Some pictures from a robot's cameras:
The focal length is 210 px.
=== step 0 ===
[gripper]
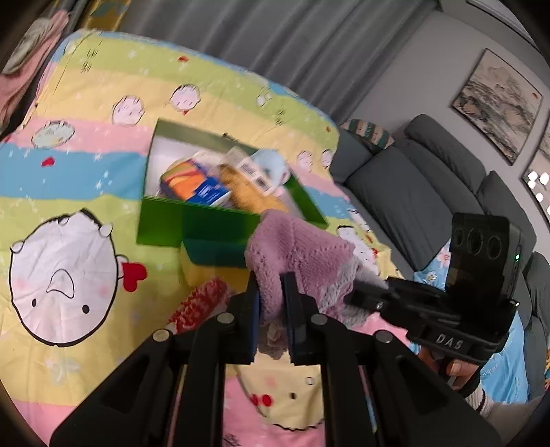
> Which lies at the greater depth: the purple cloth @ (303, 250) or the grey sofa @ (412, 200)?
the grey sofa
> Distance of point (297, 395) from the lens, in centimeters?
about 17.2 cm
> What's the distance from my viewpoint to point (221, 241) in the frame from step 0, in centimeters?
about 24.7 cm
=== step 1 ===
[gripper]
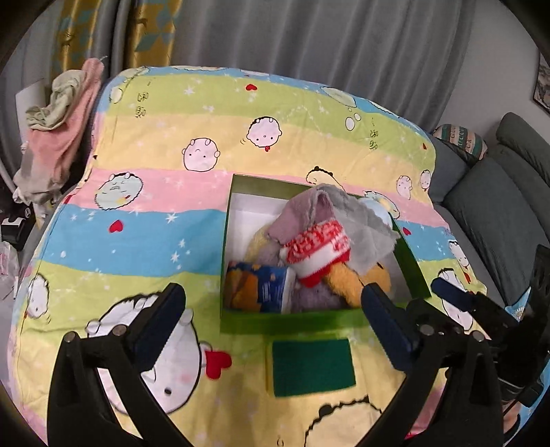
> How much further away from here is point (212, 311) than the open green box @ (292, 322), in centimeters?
about 4.5 cm
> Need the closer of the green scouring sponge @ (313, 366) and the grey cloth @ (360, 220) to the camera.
the green scouring sponge
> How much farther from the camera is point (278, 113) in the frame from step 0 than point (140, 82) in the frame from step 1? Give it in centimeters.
28.3 cm
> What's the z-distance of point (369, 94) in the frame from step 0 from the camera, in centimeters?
about 127.8 cm
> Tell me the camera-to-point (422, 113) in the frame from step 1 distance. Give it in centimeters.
about 95.3 cm
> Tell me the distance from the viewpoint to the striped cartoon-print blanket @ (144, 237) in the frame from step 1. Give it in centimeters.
about 26.8 cm
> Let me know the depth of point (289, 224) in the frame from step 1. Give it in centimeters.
about 26.2 cm
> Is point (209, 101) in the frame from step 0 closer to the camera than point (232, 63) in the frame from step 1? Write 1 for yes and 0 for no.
1
